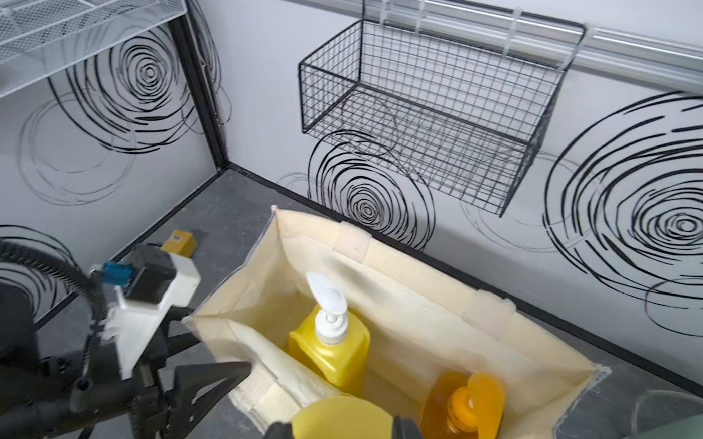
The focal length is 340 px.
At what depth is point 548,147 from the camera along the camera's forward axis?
0.50 meters

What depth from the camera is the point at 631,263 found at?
0.53 m

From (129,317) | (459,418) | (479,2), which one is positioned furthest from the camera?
(479,2)

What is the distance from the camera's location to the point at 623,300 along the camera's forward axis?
0.56 metres

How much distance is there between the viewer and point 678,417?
522 millimetres

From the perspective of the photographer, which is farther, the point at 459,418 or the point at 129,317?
the point at 459,418

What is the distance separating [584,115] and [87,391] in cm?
58.8

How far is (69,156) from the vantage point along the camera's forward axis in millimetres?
603

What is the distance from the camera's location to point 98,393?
23.8cm

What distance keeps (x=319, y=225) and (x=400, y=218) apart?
374 mm

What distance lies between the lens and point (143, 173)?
0.74m

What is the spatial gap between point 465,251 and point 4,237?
0.83 meters

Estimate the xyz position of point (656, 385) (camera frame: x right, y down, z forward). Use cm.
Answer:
(50.1, 25.6, 55.5)

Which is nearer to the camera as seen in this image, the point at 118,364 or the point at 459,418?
the point at 118,364

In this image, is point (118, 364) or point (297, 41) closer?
point (118, 364)

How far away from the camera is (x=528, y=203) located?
22.12 inches

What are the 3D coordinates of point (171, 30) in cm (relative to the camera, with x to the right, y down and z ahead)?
(-36.5, -35.4, 69.5)

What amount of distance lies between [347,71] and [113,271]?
1.530 feet

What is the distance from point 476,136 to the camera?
53.5cm

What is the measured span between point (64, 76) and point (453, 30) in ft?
2.02

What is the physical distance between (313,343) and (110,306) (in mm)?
191

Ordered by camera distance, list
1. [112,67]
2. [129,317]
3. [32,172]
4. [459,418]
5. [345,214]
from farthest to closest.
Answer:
1. [345,214]
2. [112,67]
3. [32,172]
4. [459,418]
5. [129,317]

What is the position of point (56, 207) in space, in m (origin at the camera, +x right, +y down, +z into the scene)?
(-0.551, -0.019, 0.610)
